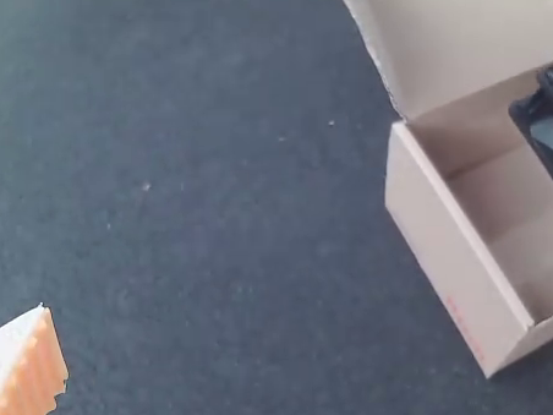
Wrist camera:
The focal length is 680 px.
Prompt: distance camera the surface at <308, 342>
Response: In camera coordinates, the surface at <308, 342> has a depth of 38.0 centimeters.

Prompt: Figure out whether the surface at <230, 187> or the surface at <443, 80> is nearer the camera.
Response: Weighing the surface at <443, 80> against the surface at <230, 187> for camera distance, the nearer is the surface at <443, 80>.

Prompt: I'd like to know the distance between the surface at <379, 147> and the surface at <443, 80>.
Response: The actual distance between the surface at <379, 147> and the surface at <443, 80> is close to 11.6 centimeters.

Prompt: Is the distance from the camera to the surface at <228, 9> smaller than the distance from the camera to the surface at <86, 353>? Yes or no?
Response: No.

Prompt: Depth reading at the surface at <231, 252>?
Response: From the viewpoint of this photo, the surface at <231, 252> is 41.0 centimeters away.

